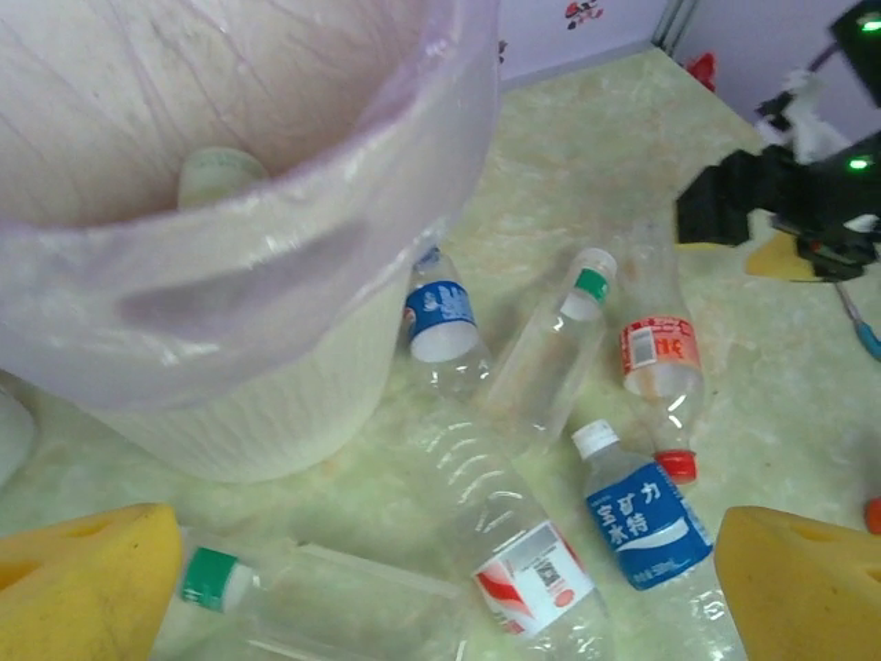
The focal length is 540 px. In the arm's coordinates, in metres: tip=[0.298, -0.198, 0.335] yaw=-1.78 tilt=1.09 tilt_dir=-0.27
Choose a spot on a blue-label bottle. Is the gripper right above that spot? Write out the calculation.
Blue-label bottle: at (640, 517)
Spot straight below the gripper: (394, 632)
Error right in the picture ≈ 0.158 m
Error up in the picture ≈ 0.067 m
Picture right, in the arm's axes = (cos(yaw), sin(yaw)) = (cos(-1.78), sin(-1.78)) = (-0.208, -0.978)
Picture up, in the arm's axes = (-sin(yaw), cos(yaw)) = (0.978, -0.208)
Move = error right · picture right + error up · picture up = 0.158 · (-0.208, -0.978) + 0.067 · (0.978, -0.208) = (0.033, -0.168) m
Target = tip + move = (0.298, -0.198) + (0.033, -0.168) = (0.331, -0.366) m
Distance to move = √(0.033² + (-0.168)²) = 0.171 m
Lined up (within 0.02 m)? 0.171 ≥ 0.02, so no
